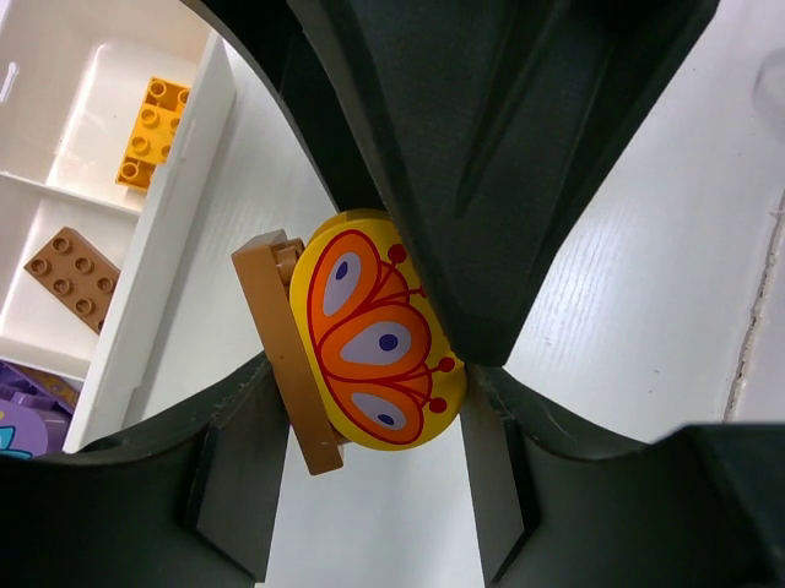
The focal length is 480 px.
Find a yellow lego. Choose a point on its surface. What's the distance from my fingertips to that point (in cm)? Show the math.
Where the fingertips would meet: at (375, 354), depth ≈ 14.9 cm
Yellow lego: at (162, 109), depth ≈ 26.0 cm
Forward = object depth − fingertip depth = 26.0 − 14.9 = 11.1 cm
Right of the fingertips ≈ -12.1 cm
Down from the fingertips ≈ -11.9 cm
Total distance = √(forward² + right² + down²) = √(11.1² + (-12.1)² + (-11.9)²) = 20.3 cm
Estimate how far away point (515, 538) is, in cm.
7.9
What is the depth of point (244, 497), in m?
0.10
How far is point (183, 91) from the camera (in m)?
0.26
